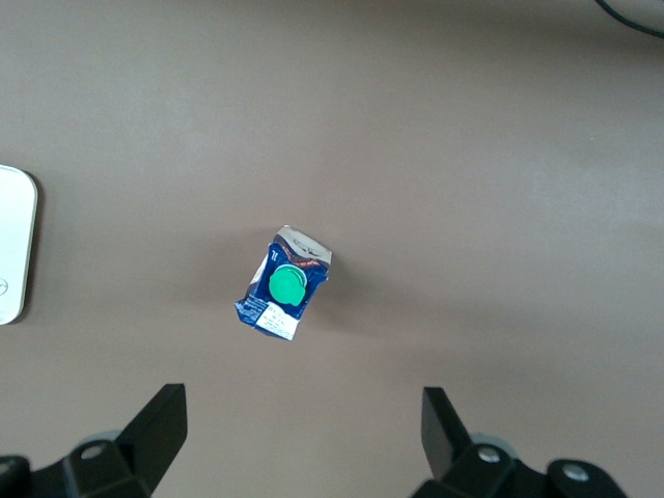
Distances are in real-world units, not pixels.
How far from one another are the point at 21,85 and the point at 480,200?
631 millimetres

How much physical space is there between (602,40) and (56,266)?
0.795 m

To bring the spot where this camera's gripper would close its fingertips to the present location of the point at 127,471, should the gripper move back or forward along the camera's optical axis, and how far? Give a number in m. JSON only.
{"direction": "back", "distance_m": 0.060}

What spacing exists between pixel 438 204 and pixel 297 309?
278 millimetres

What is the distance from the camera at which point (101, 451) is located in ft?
0.351

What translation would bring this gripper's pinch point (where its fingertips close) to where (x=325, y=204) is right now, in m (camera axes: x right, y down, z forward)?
(-0.002, -0.122, 0.382)

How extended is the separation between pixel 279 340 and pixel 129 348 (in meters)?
0.217

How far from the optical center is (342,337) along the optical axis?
0.570m

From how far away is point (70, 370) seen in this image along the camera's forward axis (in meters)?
0.576

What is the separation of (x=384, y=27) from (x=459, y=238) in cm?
29.4

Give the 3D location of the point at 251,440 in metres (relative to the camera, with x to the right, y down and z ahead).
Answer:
(-0.123, 0.281, 0.590)

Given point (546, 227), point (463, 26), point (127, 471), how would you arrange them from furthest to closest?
point (546, 227) > point (463, 26) > point (127, 471)

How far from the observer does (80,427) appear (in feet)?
1.928

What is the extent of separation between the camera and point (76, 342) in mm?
571

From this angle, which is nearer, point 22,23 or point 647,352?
point 22,23

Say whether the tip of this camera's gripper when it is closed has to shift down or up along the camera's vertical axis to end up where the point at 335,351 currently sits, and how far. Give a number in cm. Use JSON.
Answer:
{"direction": "down", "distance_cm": 8.4}

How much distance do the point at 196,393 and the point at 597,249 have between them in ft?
1.980

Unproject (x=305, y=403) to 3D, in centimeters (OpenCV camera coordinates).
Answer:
(-4.2, 22.2, 58.2)

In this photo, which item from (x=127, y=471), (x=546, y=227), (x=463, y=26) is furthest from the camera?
(x=546, y=227)

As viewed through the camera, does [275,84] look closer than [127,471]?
No

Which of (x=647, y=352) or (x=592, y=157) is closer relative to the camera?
(x=592, y=157)

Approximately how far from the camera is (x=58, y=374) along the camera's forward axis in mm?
577

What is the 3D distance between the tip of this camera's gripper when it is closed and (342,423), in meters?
0.466

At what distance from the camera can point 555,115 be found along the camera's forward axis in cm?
53.0

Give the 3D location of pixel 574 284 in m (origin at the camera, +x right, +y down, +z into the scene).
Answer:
(0.336, 0.048, 0.559)

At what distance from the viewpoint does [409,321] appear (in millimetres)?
566

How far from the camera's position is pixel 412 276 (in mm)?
558
